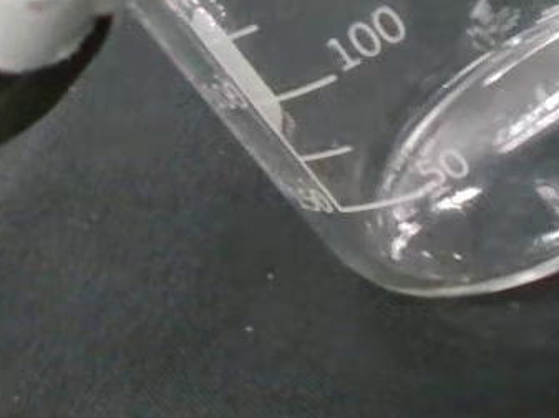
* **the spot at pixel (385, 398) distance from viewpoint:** 13.5 cm
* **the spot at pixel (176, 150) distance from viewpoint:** 20.0 cm
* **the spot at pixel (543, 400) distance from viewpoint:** 12.4 cm
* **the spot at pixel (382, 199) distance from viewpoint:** 14.0 cm
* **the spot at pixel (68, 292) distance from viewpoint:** 18.5 cm
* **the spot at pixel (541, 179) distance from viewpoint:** 13.6 cm
